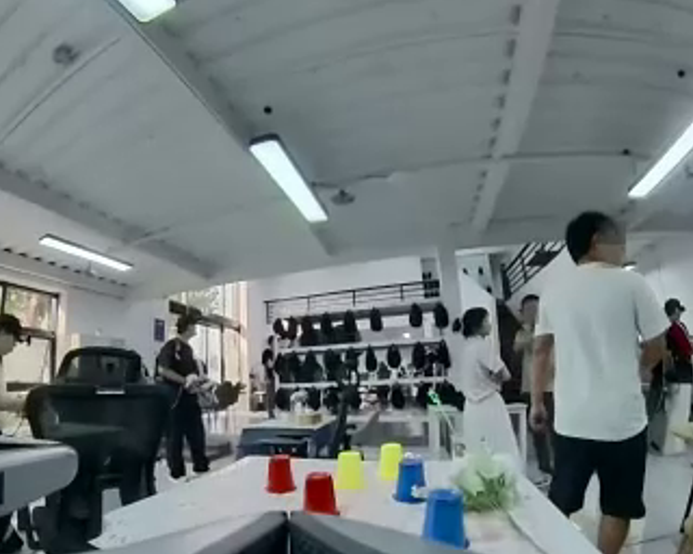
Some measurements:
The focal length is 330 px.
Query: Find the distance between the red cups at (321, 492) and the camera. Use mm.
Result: Roughly 478 mm.
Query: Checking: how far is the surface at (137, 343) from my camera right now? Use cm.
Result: Roughly 475.4 cm.
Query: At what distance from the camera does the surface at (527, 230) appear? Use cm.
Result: Roughly 411.1 cm.
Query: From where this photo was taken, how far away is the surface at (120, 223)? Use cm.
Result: Roughly 321.8 cm.
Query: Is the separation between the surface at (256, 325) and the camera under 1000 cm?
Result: Yes.
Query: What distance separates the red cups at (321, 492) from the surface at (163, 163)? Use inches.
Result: Roughly 113.6 in.
